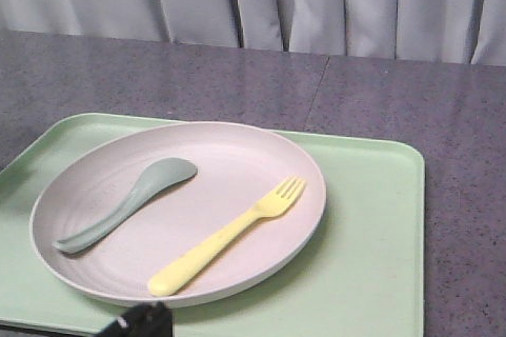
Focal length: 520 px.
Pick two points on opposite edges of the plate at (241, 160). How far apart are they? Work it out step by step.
Physical size ~ 21.8 cm
Edge pixels: (34, 249), (324, 182)
Apparent size = sqrt((324 - 34)**2 + (249 - 182)**2) = 298 px
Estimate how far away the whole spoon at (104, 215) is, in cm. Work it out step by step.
Physical size ~ 13.3 cm
Edge pixels: (57, 249), (186, 160)
Apparent size = sqrt((186 - 57)**2 + (249 - 160)**2) = 157 px
Distance = focal length * physical size / apparent size = 520 * 13.3 / 157 = 44.1 cm
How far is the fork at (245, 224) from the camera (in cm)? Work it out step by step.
Physical size ~ 16.0 cm
Edge pixels: (152, 293), (305, 181)
Apparent size = sqrt((305 - 152)**2 + (293 - 181)**2) = 190 px
Distance = focal length * physical size / apparent size = 520 * 16.0 / 190 = 43.8 cm
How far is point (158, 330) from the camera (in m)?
0.11
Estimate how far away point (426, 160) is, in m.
0.51
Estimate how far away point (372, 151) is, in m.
0.52
